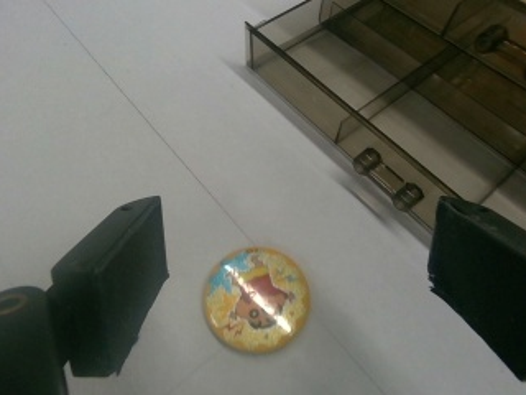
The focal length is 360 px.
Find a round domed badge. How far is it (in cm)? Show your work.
Location: (257, 292)
Opposite edges: (204, 299), (308, 299)
Span in the image = 308 - 204 = 104 px
True span ≈ 4.3 cm
Depth = focal length · true span / span in the image = 360 · 4.3 / 104 = 14.9 cm
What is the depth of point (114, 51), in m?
0.224
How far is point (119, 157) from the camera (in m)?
0.186
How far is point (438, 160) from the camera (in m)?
0.191
